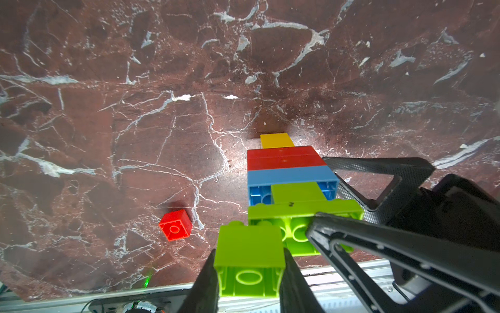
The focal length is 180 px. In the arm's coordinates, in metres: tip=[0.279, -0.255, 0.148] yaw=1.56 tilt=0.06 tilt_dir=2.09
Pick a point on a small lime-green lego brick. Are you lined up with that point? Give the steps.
Small lime-green lego brick: pixel (249, 262)
Going straight down, the gripper lands at: (250, 255)
Error right in the image ~ -0.001 m
Error up in the image ~ 0.014 m (measured in the arm's xy plane; from this camera angle, the point appears below the landing spot)
Image right, in the arm's axes = (cos(yaw), sin(yaw)) = (cos(1.56), sin(1.56)) = (0.011, 1.000)
Image up, in the arm's axes = (-sin(yaw), cos(yaw)) = (-1.000, 0.011)
Move = error right * image right + error up * image up = -0.001 * (0.011, 1.000) + 0.014 * (-1.000, 0.011) = (-0.014, -0.001) m
Goal = tip + move = (0.279, -0.255) + (-0.014, -0.001) = (0.265, -0.256) m
Distance to move = sqrt((-0.014)**2 + (-0.001)**2) = 0.014 m
Lined up (within 0.02 m)? 0.014 < 0.02, so yes
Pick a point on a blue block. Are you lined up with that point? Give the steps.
Blue block: pixel (262, 178)
Going straight down, the gripper lands at: (250, 255)
Error right in the image ~ 0.012 m
Error up in the image ~ 0.018 m
Image right, in the arm's axes = (cos(yaw), sin(yaw)) = (cos(1.56), sin(1.56)) = (0.011, 1.000)
Image up, in the arm's axes = (-sin(yaw), cos(yaw)) = (-1.000, 0.011)
Move = error right * image right + error up * image up = 0.012 * (0.011, 1.000) + 0.018 * (-1.000, 0.011) = (-0.018, 0.012) m
Goal = tip + move = (0.279, -0.255) + (-0.018, 0.012) = (0.261, -0.243) m
Distance to move = sqrt((-0.018)**2 + 0.012**2) = 0.022 m
Lined up (within 0.02 m)? 0.022 >= 0.02, so no
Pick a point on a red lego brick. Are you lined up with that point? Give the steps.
Red lego brick: pixel (176, 225)
Going straight down, the gripper lands at: (250, 255)
Error right in the image ~ -0.095 m
Error up in the image ~ -0.095 m (measured in the arm's xy plane; from this camera angle, the point appears above the landing spot)
Image right, in the arm's axes = (cos(yaw), sin(yaw)) = (cos(1.56), sin(1.56)) = (0.011, 1.000)
Image up, in the arm's axes = (-sin(yaw), cos(yaw)) = (-1.000, 0.011)
Move = error right * image right + error up * image up = -0.095 * (0.011, 1.000) + (-0.095) * (-1.000, 0.011) = (0.094, -0.096) m
Goal = tip + move = (0.279, -0.255) + (0.094, -0.096) = (0.373, -0.351) m
Distance to move = sqrt(0.094**2 + (-0.096)**2) = 0.134 m
Lined up (within 0.02 m)? 0.134 >= 0.02, so no
